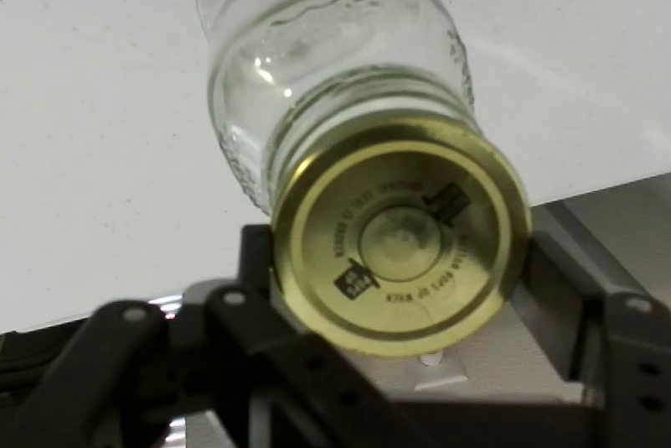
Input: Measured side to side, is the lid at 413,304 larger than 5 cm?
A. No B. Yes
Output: B.
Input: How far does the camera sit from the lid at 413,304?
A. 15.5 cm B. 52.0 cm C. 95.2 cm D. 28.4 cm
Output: A.
